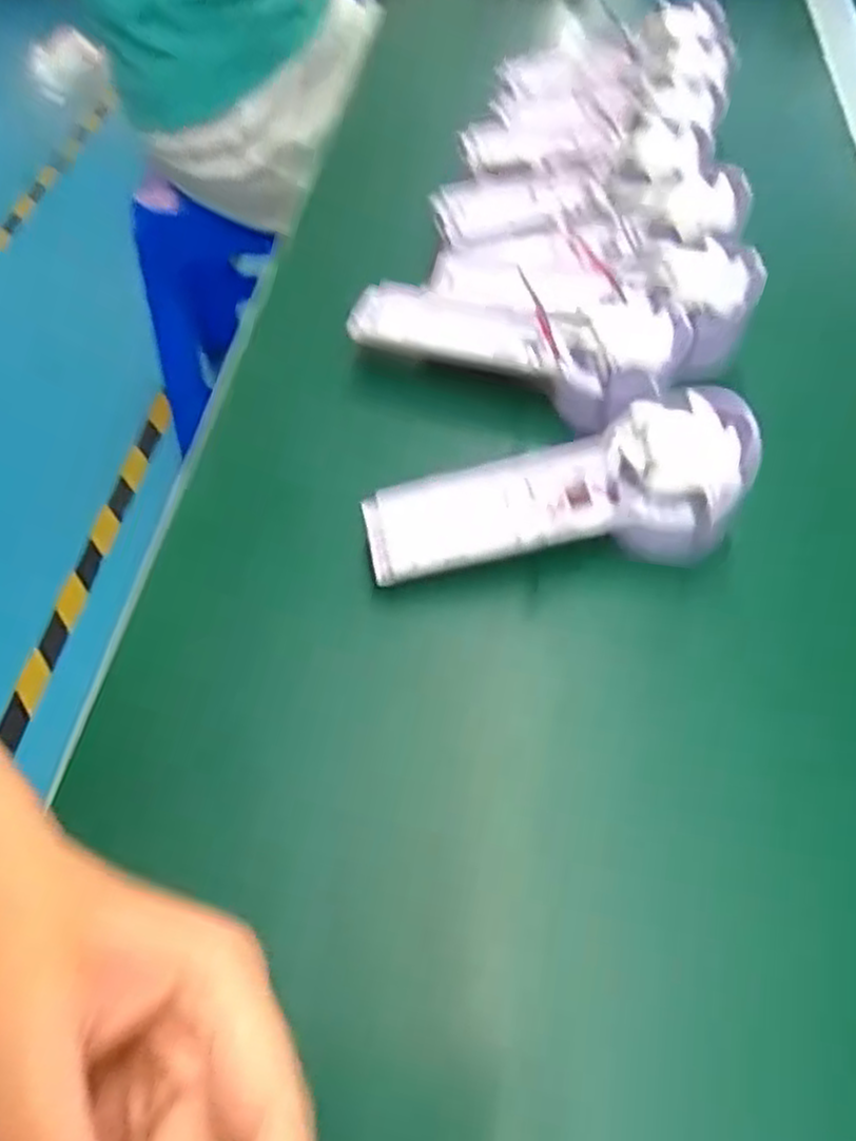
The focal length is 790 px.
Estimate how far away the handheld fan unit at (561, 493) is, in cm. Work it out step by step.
Endpoints: (371, 569), (762, 450)
True size ≈ 19.0 cm
Apparent size = √((762 − 371)² + (569 − 450)²) = 409 px
Depth = focal length × true size ÷ apparent size = 790 × 19.0 ÷ 409 = 36.7 cm
